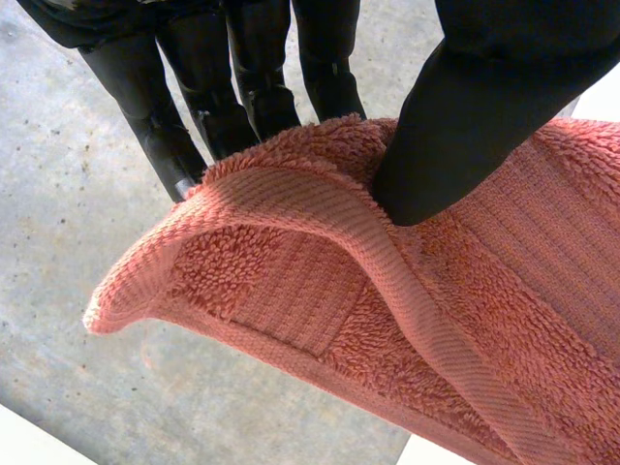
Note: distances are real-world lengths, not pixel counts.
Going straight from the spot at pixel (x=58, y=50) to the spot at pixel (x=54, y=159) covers 8.5 inches.
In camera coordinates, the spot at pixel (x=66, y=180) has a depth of 27.1 inches.
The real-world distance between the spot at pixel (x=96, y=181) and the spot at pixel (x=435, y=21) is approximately 31.0 inches.
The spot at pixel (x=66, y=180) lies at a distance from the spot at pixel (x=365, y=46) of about 25.7 inches.
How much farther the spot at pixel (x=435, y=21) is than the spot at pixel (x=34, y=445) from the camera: 9.9 inches.
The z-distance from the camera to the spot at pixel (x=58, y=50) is 28.3 inches.
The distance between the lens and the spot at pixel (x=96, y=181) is 27.4 inches.
